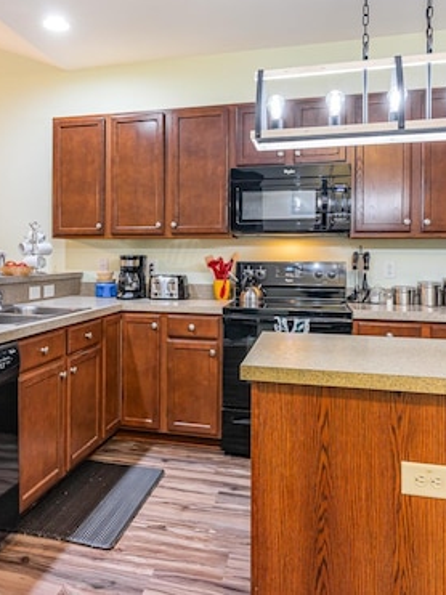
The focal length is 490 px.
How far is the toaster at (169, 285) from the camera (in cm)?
381.2
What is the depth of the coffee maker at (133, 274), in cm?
385.7
